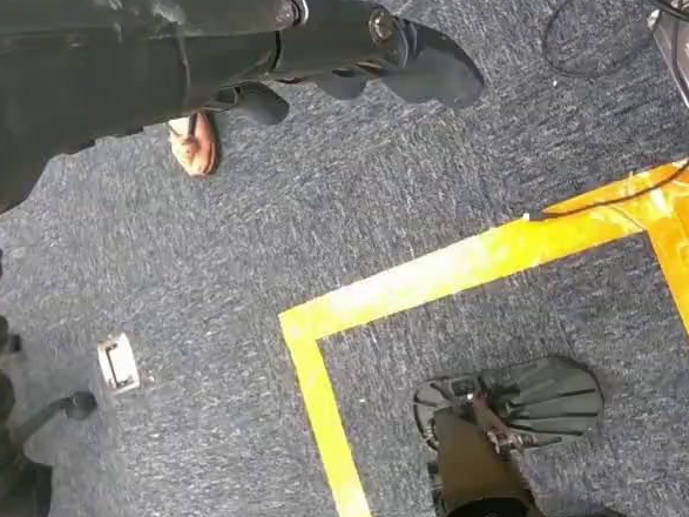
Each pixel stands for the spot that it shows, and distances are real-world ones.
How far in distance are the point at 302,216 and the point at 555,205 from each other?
387 mm

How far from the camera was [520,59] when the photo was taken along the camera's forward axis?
61.2cm

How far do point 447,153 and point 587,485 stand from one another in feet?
1.444

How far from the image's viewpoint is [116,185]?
1.104 meters

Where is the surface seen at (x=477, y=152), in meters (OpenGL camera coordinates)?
(0.172, 0.137, -0.646)

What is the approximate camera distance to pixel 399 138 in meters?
0.711

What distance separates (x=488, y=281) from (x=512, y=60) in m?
0.278

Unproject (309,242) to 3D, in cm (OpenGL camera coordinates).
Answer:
(-5.5, 2.5, -80.2)

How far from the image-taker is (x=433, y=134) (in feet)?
2.233

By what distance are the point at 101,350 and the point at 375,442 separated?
2.323ft

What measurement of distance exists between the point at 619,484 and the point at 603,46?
19.55 inches

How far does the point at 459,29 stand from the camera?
65.5 centimetres

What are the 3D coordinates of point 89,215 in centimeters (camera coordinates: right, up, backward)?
(-58.2, 9.8, -116.2)

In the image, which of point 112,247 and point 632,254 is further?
point 112,247

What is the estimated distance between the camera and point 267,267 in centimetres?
85.2

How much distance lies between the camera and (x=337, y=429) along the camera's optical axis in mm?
771

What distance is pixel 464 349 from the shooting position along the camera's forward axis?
656 mm

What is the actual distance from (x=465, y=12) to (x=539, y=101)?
0.528ft

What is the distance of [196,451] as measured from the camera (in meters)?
0.949

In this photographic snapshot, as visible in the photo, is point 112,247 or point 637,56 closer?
point 637,56

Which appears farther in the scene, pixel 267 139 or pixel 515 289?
pixel 267 139
